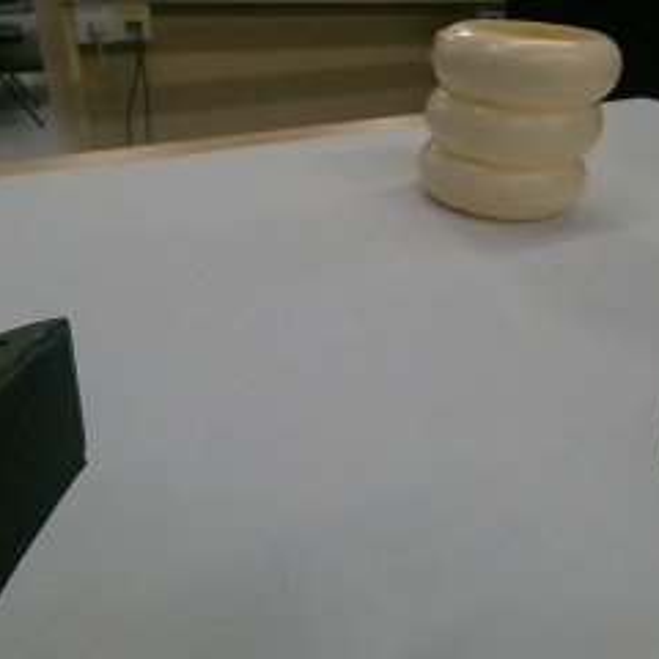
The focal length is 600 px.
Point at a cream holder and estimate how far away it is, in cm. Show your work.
Location: (525, 75)
Edges: (428, 108), (599, 131)
Apparent size = √((599 − 428)² + (131 − 108)²) = 173 px
Real size ≈ 9.7 cm
Depth = focal length × real size ÷ apparent size = 600 × 9.7 ÷ 173 = 33.6 cm
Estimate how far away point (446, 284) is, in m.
0.292
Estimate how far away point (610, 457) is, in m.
0.197
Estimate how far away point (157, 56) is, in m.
1.479
